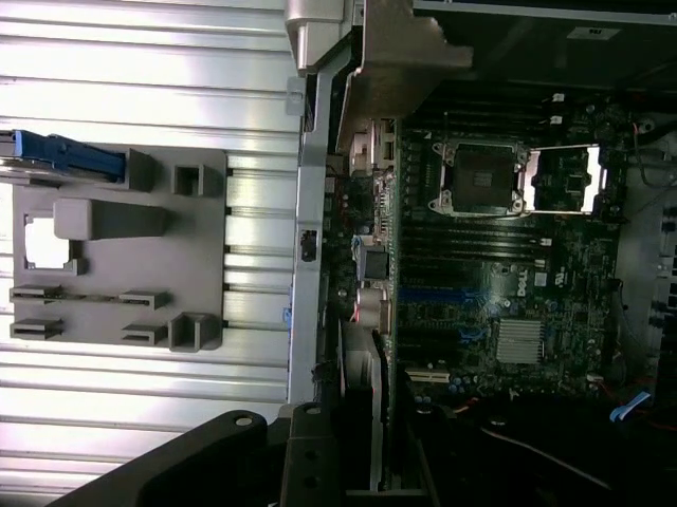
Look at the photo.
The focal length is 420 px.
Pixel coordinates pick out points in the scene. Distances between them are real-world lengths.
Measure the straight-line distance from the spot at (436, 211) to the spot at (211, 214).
0.226 m

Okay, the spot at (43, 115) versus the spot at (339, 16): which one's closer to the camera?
the spot at (339, 16)

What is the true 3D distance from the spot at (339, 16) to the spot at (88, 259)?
0.347 m

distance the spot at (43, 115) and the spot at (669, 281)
0.665 m

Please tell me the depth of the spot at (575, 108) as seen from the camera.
0.400 m

